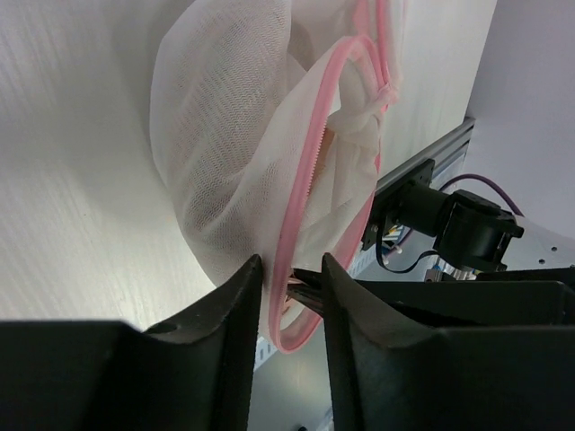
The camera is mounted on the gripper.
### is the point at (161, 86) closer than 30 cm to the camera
Yes

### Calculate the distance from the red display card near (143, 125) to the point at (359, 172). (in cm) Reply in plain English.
No red display card in view, so I can't say.

